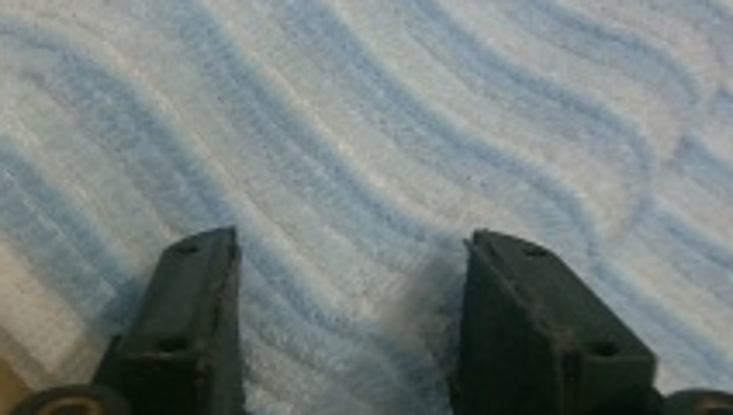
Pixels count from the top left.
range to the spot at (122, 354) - 7.2 centimetres
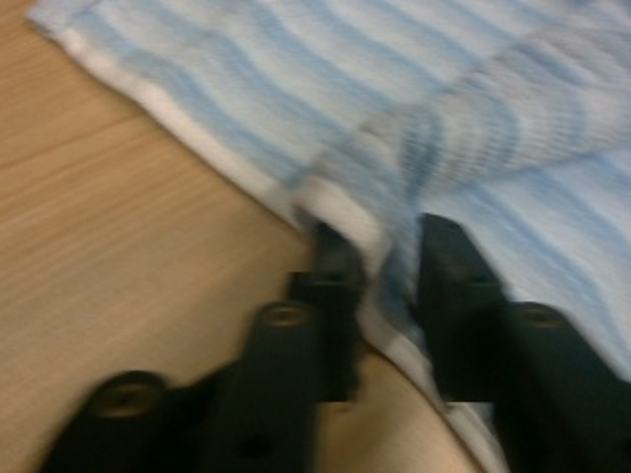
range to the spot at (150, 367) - 11.4 centimetres
